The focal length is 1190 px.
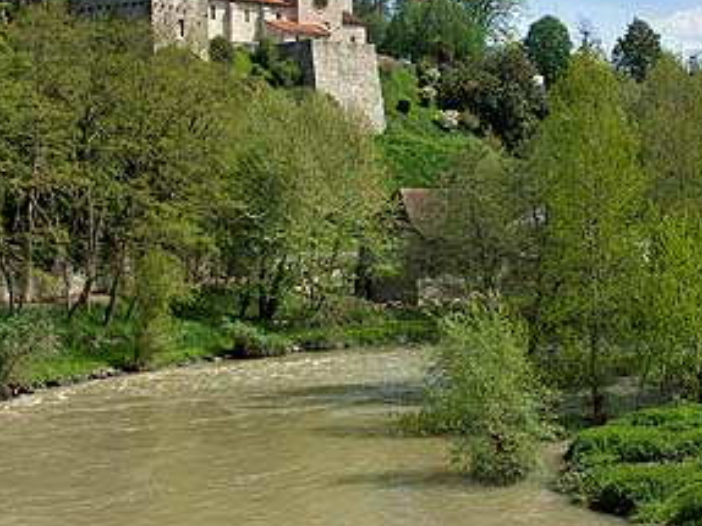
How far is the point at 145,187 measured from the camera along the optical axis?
4612 cm

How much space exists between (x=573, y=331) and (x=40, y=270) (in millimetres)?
24857

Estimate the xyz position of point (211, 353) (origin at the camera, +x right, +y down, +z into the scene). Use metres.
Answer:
(-4.85, 3.18, 43.72)

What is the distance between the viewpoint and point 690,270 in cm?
2499

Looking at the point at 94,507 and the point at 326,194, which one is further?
the point at 326,194

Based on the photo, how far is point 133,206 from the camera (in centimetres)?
4558

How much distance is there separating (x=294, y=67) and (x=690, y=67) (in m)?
40.7

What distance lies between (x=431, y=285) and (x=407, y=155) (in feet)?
87.6

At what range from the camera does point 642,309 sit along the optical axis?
2552cm

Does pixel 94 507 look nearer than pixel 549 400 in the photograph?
Yes

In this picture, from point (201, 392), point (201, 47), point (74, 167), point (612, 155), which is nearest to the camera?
point (612, 155)

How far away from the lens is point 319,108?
54.3 metres

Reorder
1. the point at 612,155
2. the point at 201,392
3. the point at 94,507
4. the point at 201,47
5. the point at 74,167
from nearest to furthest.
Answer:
the point at 94,507 → the point at 612,155 → the point at 201,392 → the point at 74,167 → the point at 201,47

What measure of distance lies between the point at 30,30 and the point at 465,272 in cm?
1940

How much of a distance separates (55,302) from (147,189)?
17.6 feet

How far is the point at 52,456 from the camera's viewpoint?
26.1m

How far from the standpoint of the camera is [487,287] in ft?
121

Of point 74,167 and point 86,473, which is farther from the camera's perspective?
point 74,167

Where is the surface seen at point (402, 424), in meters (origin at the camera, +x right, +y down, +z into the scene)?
(1.15, 3.52, 26.32)

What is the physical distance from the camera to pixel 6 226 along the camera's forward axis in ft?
146

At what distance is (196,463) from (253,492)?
10.3 feet

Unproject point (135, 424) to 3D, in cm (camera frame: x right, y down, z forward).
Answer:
(-505, 383, 2980)

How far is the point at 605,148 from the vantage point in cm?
2601
